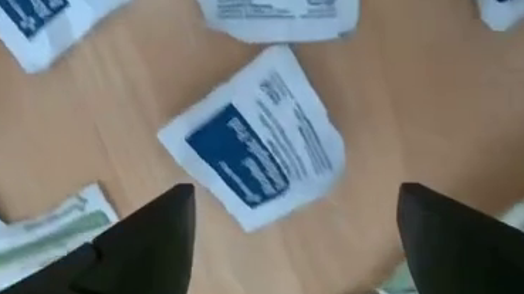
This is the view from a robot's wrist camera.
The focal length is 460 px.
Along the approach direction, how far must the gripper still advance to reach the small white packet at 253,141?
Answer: 40 mm.
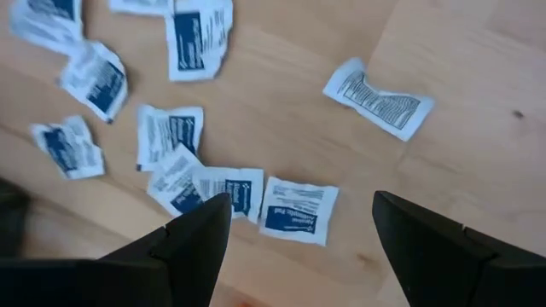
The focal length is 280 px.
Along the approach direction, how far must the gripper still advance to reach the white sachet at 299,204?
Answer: 75 mm.
